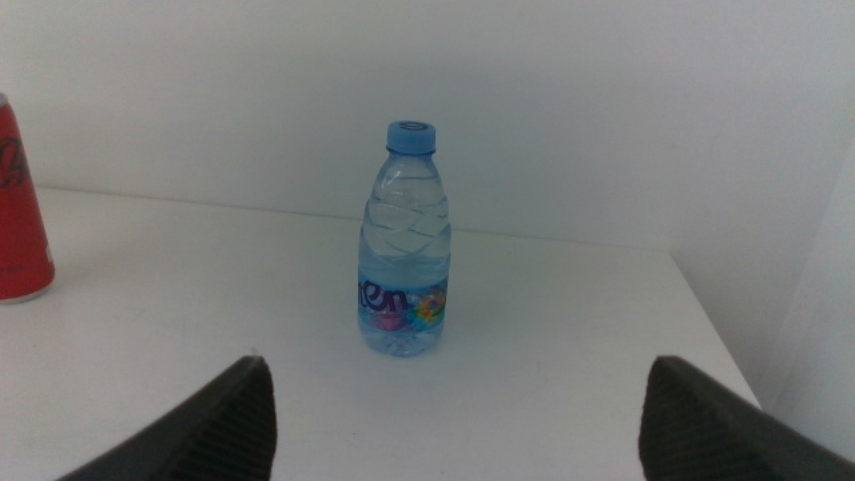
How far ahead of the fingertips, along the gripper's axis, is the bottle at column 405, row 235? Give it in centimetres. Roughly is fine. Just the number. 28
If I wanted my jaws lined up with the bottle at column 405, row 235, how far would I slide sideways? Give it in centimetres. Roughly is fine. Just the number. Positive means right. -2
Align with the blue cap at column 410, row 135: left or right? left
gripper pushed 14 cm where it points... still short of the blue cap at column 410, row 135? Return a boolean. true
